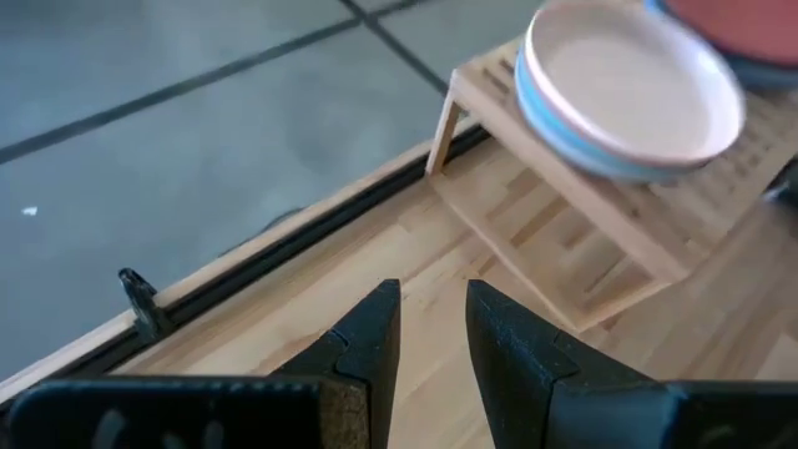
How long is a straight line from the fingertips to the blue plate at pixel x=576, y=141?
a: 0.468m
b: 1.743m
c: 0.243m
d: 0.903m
c: 0.243m

